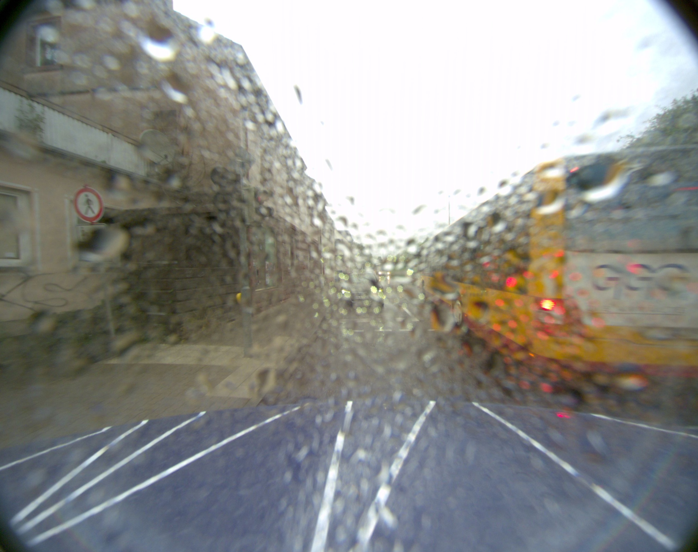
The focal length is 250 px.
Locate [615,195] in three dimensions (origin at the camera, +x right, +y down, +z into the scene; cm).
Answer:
(229, -72, 211)

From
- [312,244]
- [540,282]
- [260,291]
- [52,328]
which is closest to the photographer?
[540,282]

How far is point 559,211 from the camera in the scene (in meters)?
2.34

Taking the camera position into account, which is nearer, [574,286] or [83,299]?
[574,286]

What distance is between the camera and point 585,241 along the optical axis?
2.18 meters

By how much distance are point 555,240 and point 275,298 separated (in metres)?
8.73

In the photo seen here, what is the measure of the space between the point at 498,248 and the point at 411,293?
8.25 meters

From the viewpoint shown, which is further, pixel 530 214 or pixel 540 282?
pixel 530 214

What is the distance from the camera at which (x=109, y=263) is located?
557 centimetres

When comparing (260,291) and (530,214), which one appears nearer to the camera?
(530,214)

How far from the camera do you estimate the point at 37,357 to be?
14.5 feet

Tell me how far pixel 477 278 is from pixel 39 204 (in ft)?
26.8

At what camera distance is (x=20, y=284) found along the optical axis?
4275 millimetres

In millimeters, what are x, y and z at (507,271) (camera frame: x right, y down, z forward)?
(2112, -93, 3302)

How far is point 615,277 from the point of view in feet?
7.01

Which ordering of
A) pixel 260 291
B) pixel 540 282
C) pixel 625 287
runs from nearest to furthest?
pixel 625 287, pixel 540 282, pixel 260 291

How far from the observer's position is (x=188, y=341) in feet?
17.5

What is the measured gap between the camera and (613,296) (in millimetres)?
2126

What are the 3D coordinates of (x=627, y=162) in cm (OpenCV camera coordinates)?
(238, -99, 210)

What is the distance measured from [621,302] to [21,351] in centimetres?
859

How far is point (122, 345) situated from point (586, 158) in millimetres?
7309

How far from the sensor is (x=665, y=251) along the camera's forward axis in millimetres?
2055

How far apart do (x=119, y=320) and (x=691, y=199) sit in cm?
880
